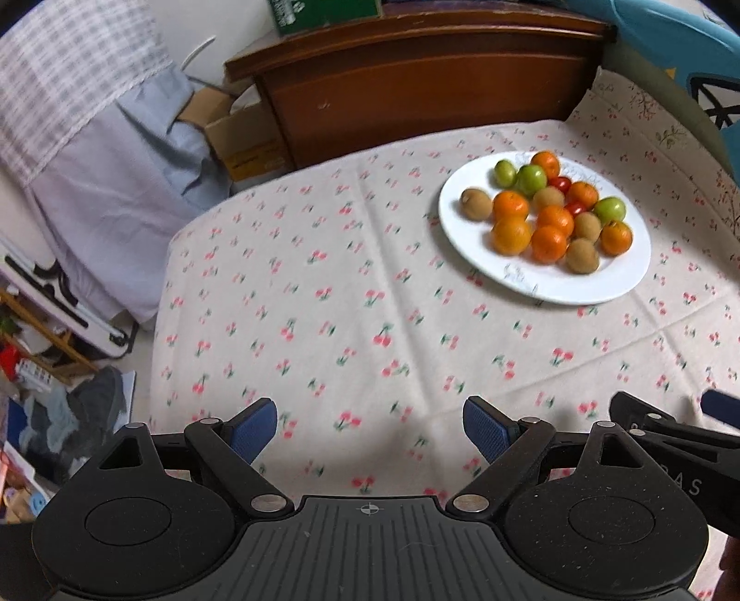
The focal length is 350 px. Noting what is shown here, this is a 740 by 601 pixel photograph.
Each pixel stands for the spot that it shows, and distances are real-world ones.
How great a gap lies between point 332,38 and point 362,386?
0.35 m

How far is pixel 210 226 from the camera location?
0.37m

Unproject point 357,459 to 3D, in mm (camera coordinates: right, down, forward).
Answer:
(-9, 87, 203)

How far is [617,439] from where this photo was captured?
0.247 feet

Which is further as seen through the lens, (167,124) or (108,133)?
(167,124)

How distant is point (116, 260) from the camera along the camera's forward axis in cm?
48.9

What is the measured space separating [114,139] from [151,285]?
0.921ft

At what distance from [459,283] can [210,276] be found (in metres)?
0.24

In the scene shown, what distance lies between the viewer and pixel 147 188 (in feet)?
1.46

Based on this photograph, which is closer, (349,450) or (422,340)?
(349,450)

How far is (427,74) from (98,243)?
57.7 centimetres

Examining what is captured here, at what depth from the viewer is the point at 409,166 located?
14.05 inches

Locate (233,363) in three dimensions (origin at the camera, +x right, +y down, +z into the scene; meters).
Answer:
(-0.111, 0.035, 0.261)

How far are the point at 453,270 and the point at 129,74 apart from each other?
56.3 cm

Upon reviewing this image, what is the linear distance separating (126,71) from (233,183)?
1.003 feet

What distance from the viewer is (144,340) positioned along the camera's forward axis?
29.52 inches

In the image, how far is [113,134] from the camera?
35.8cm

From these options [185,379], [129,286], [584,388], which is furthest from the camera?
[129,286]

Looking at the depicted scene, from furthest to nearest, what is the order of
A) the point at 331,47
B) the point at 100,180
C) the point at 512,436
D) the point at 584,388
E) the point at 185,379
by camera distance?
the point at 100,180 > the point at 331,47 > the point at 185,379 > the point at 584,388 > the point at 512,436

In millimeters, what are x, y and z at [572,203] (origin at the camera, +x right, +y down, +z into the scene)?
(182, -106, 262)

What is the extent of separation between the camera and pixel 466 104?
1.206 ft

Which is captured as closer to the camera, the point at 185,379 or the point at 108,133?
the point at 185,379

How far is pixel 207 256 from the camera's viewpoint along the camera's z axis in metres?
0.34
